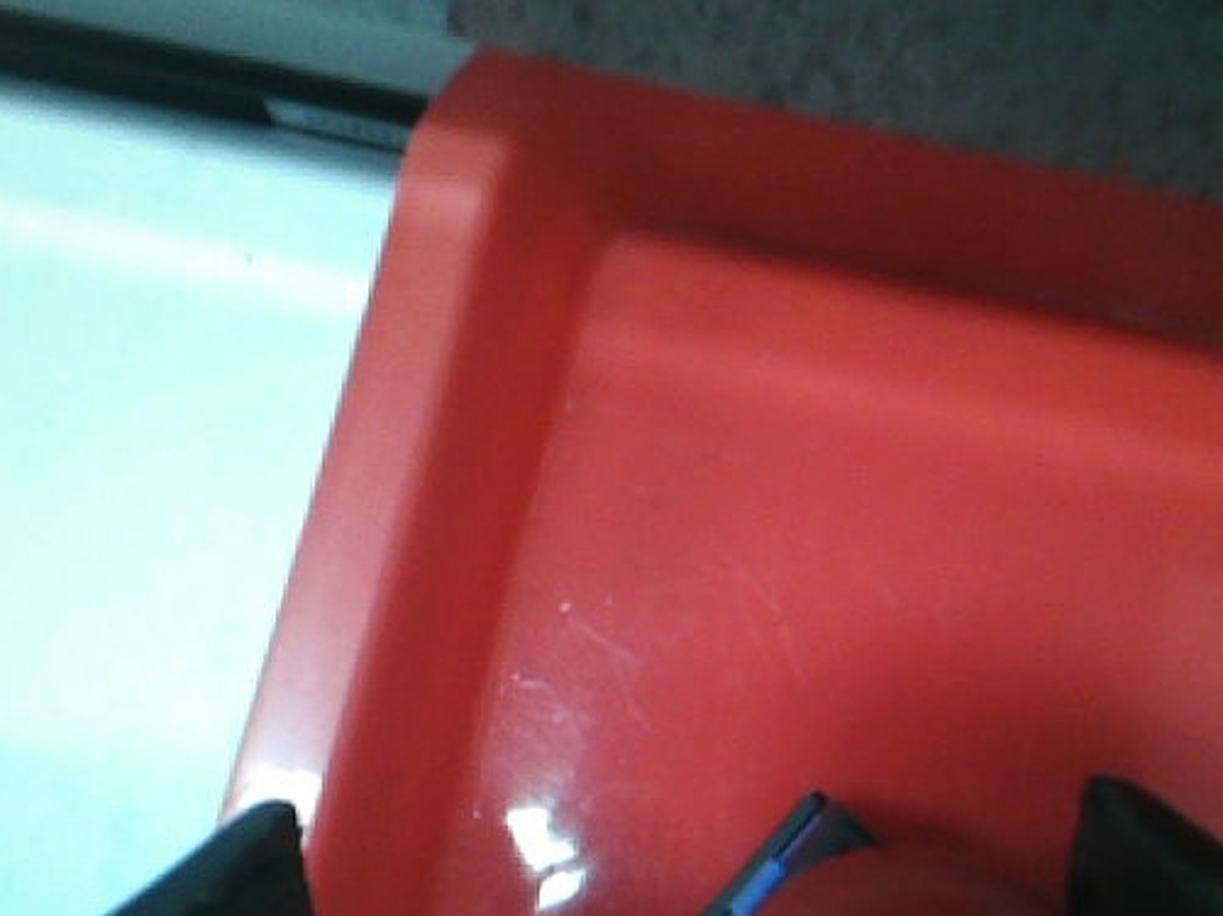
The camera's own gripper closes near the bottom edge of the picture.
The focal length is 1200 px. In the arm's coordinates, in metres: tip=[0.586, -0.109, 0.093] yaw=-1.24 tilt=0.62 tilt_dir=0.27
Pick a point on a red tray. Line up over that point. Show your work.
Red tray: pixel (782, 455)
Spot straight below the gripper: (698, 883)
Offset right in the picture ≈ 0.014 m
Offset up in the picture ≈ 0.065 m
Picture right, in the arm's axes = (cos(yaw), sin(yaw)) = (cos(-1.24), sin(-1.24)) = (0.325, -0.946)
Picture up, in the arm's axes = (-sin(yaw), cos(yaw)) = (0.946, 0.325)
Move = offset right · picture right + offset up · picture up = 0.014 · (0.325, -0.946) + 0.065 · (0.946, 0.325) = (0.066, 0.008) m
Target = tip + move = (0.586, -0.109) + (0.066, 0.008) = (0.652, -0.101) m
Distance to move = √(0.066² + 0.008²) = 0.066 m
Already lined up (within 0.02 m)? 0.066 ≥ 0.02, so no
